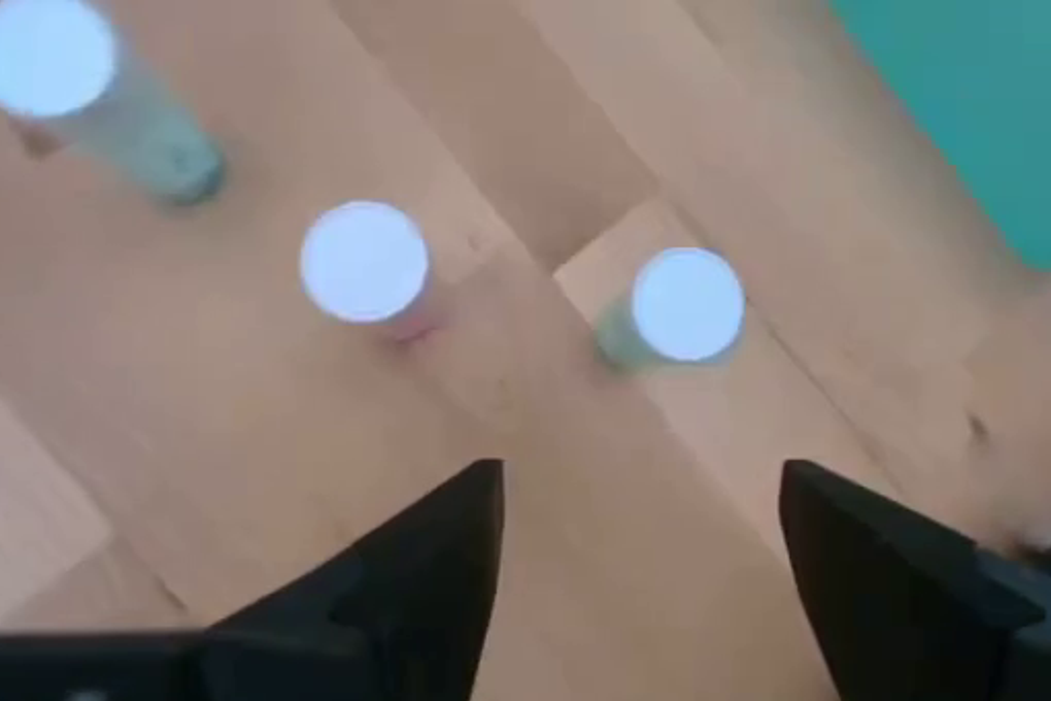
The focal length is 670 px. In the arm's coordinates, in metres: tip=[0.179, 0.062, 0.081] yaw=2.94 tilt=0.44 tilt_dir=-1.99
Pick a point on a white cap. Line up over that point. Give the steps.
White cap: at (687, 297)
Going straight down, the gripper lands at: (598, 454)
Gap right in the image ≈ 0.012 m
Gap up in the image ≈ 0.037 m
Image right, in the arm's axes = (cos(yaw), sin(yaw)) = (cos(2.94), sin(2.94)) = (-0.980, 0.200)
Image up, in the arm's axes = (-sin(yaw), cos(yaw)) = (-0.200, -0.980)
Move = gap right · image right + gap up · image up = 0.012 · (-0.980, 0.200) + 0.037 · (-0.200, -0.980) = (-0.019, -0.034) m
New position = tip + move = (0.179, 0.062) + (-0.019, -0.034) = (0.160, 0.028) m
Distance to move = √((-0.019)² + (-0.034)²) = 0.039 m
Lined up already (within 0.02 m)? 0.039 ≥ 0.02, so no
